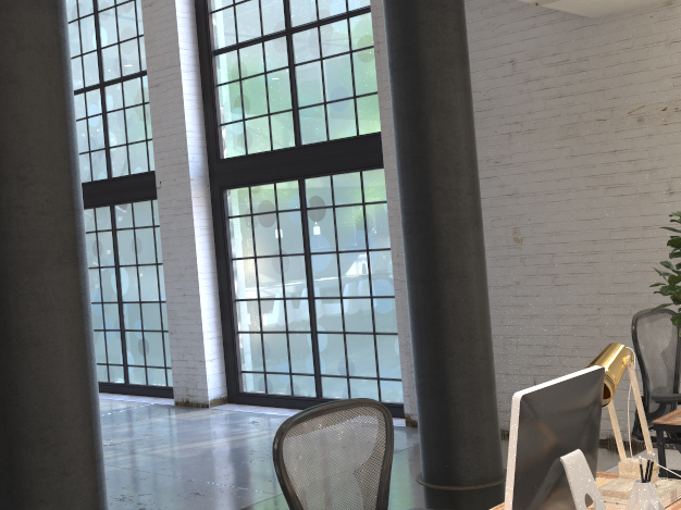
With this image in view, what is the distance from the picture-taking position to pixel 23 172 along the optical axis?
3.77 meters

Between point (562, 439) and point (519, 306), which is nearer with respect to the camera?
point (562, 439)

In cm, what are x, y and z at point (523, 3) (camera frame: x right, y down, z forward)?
(135, -186, 715)

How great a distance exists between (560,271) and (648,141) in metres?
1.12

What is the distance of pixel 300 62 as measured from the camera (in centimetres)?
905

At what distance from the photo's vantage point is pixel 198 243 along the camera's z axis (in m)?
9.75

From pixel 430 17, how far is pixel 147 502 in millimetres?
3620

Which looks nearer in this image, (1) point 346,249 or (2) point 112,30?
(1) point 346,249

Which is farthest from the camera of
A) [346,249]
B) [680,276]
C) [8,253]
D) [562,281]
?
[346,249]

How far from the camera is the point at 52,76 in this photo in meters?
3.87

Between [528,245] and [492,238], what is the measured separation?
31 centimetres

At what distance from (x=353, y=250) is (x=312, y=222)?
0.56 meters

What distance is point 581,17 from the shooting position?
6.87 m

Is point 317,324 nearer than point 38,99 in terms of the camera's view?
No

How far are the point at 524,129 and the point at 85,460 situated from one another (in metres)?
4.46

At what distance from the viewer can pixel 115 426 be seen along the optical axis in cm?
910

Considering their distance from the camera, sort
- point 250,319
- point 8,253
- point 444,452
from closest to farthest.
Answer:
point 8,253, point 444,452, point 250,319

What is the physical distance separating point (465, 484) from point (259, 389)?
3934 mm

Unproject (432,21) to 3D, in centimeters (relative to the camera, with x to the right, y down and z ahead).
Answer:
(58, -147, 607)

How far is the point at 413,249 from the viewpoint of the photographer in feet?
20.3

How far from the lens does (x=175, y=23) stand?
31.8 ft

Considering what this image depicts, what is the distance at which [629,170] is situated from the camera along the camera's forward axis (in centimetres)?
673

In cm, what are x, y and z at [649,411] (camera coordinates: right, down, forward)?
(165, 83, 524)
